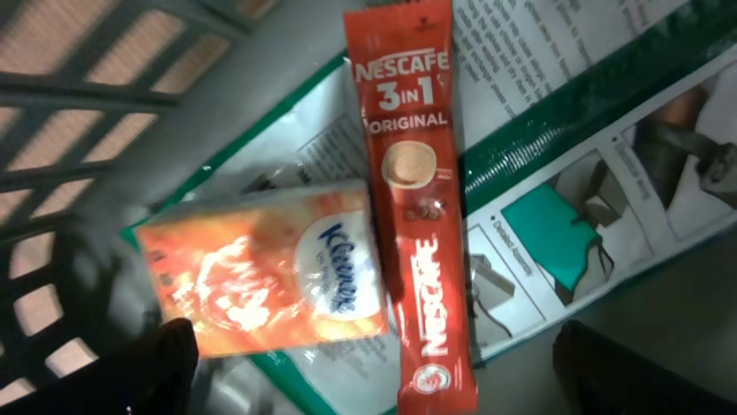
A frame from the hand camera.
What gripper opening do I need for the packet at (265,265) (inches)? A rough figure will do. -> Probably around 2 in.
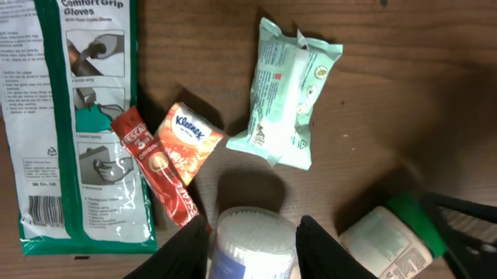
What gripper opening do I need for the orange Kleenex packet (inches)? A rough figure will do. -> Probably around 2 in.
